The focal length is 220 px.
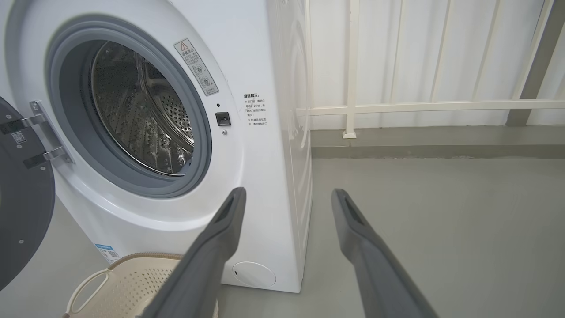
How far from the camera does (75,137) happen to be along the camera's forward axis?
16.56 inches

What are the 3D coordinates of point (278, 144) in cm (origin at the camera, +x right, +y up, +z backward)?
(-0.5, 1.9, -32.4)

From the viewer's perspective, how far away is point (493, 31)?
0.779 metres

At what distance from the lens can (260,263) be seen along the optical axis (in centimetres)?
47.2

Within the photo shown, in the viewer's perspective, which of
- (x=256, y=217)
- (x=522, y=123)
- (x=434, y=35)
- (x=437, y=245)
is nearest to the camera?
(x=256, y=217)

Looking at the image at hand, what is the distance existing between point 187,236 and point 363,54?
37.16 inches

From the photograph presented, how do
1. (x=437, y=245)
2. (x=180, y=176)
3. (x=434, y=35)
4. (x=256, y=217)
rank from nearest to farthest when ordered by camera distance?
(x=256, y=217)
(x=180, y=176)
(x=437, y=245)
(x=434, y=35)

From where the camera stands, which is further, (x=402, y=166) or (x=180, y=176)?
(x=402, y=166)

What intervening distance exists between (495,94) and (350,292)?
3.450 ft

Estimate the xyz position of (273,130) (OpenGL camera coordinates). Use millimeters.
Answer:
(-12, 40, -314)

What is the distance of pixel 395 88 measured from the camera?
95.5 cm

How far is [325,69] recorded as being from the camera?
96.4 cm

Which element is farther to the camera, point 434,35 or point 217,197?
point 434,35

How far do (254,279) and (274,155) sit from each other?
345mm

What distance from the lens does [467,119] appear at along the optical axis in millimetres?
1011

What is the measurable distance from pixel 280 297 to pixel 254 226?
24.0cm

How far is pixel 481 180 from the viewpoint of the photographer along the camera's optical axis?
79.0 centimetres

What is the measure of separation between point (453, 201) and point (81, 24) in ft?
3.395

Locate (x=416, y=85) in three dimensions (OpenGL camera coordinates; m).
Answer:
(0.598, 0.319, -0.944)

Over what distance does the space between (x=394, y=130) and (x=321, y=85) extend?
1.481 ft

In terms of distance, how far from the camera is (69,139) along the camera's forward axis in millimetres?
424

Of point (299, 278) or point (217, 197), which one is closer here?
point (217, 197)

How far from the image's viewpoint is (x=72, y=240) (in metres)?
0.748
